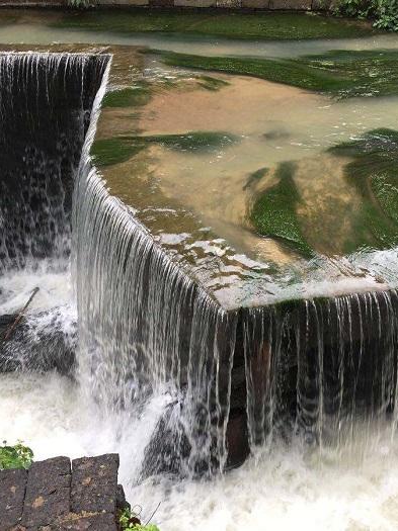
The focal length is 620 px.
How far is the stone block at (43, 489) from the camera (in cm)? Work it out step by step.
Endpoints: (45, 460), (42, 530)
Actual span ≈ 29.3 cm
Span in pixels = sqrt((45 - 42)^2 + (530 - 460)^2) = 70 px
Depth = focal length * actual span / span in pixels = 620 * 29.3 / 70 = 259.5 cm
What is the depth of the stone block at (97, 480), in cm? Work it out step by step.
Endpoints: (95, 456), (95, 512)
Actual span ≈ 23.7 cm
Span in pixels = 512 - 456 = 56 px
Depth = focal length * actual span / span in pixels = 620 * 23.7 / 56 = 262.4 cm
